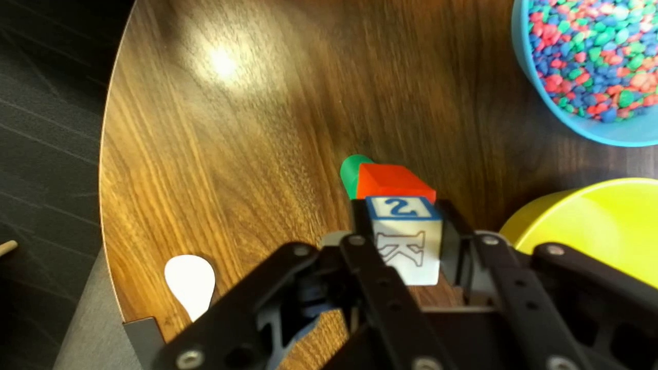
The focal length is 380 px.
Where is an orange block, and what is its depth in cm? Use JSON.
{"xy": [387, 180], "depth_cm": 20.8}
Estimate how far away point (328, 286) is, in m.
0.119
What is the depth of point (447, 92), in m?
0.293
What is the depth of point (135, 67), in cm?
26.8
